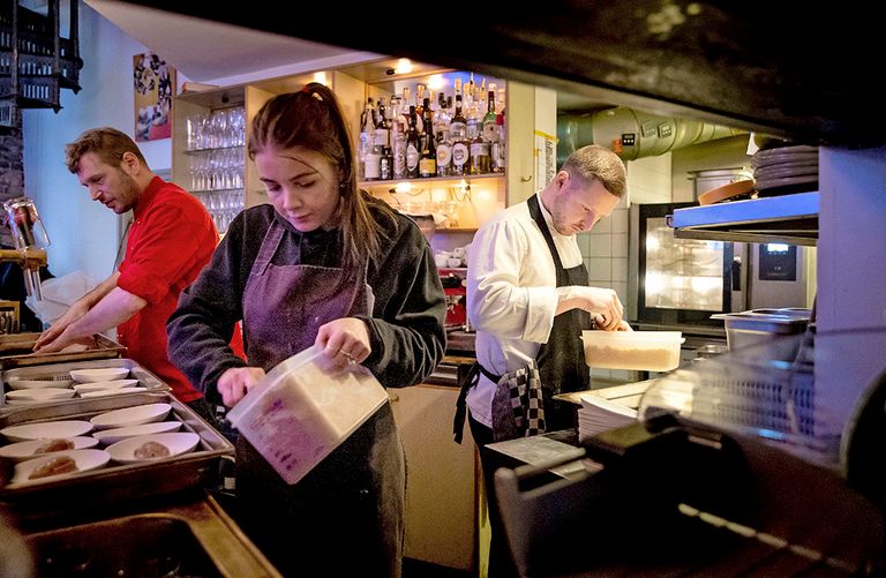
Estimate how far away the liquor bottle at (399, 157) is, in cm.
388.7
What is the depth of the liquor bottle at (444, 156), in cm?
373.6
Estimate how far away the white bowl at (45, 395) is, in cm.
183.3
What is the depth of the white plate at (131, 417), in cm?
162.4
